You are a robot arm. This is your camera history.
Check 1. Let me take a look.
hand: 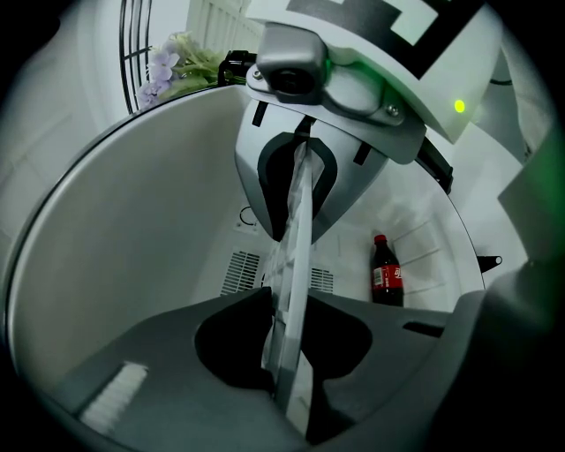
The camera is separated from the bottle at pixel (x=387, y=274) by twenty-two centimetres.
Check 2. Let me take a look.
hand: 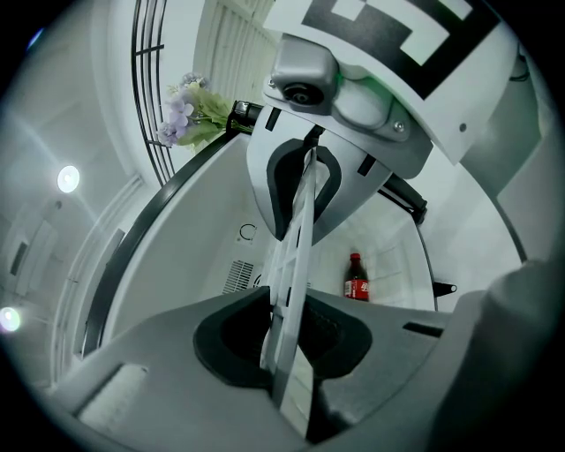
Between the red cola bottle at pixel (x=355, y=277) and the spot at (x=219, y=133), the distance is forty-four centimetres.
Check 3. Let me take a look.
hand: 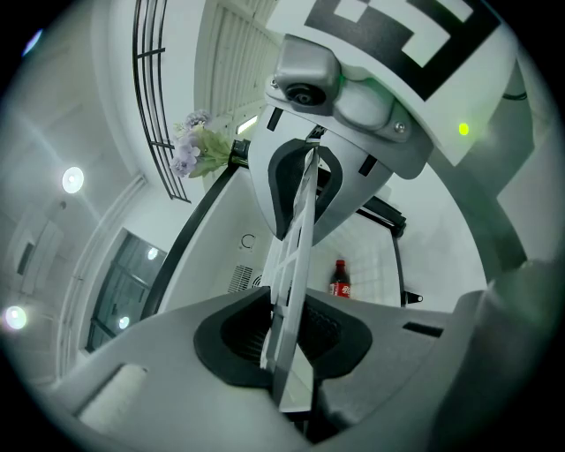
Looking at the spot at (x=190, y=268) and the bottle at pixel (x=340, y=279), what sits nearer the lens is the spot at (x=190, y=268).
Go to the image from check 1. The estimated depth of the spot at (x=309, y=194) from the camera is nine centimetres.
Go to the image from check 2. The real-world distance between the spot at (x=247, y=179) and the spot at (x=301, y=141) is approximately twenty-four centimetres.
